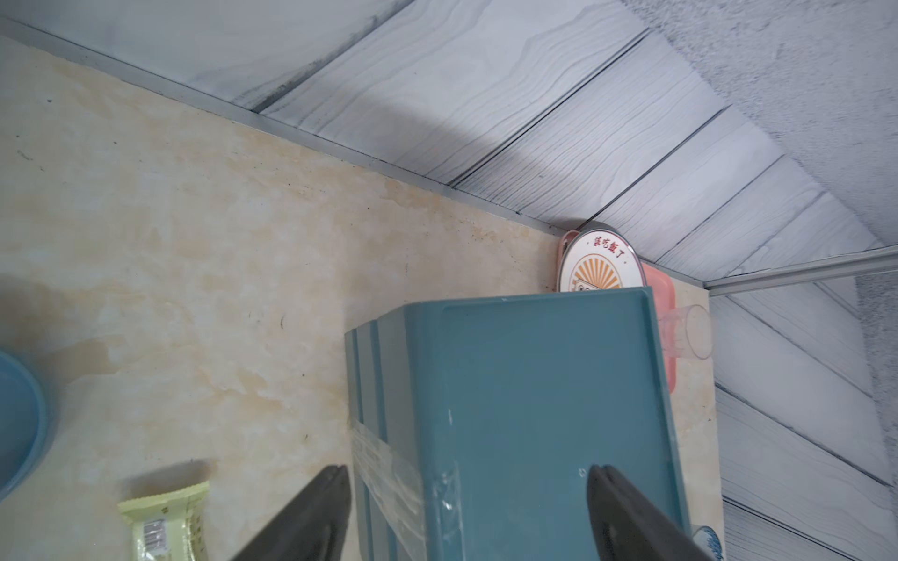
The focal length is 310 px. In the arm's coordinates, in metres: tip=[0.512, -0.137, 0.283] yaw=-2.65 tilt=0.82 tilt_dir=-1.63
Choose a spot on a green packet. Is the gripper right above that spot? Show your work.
Green packet: pixel (163, 517)
Going straight down, the gripper lands at: (331, 394)
Gap right in the picture ~ -0.119 m
Gap up in the picture ~ -0.079 m
Picture right, in the arm's axes = (cos(yaw), sin(yaw)) = (cos(-2.65), sin(-2.65)) = (-0.882, -0.472)
Picture up, in the arm's axes = (-sin(yaw), cos(yaw)) = (0.472, -0.882)
Move = gap right * picture right + gap up * picture up = -0.119 * (-0.882, -0.472) + (-0.079) * (0.472, -0.882) = (0.068, 0.126) m
Goal = tip + move = (0.512, -0.137) + (0.068, 0.126) = (0.580, -0.011) m
Distance to move = sqrt(0.068**2 + 0.126**2) = 0.143 m
Lined up (within 0.02 m)? 0.143 >= 0.02, so no
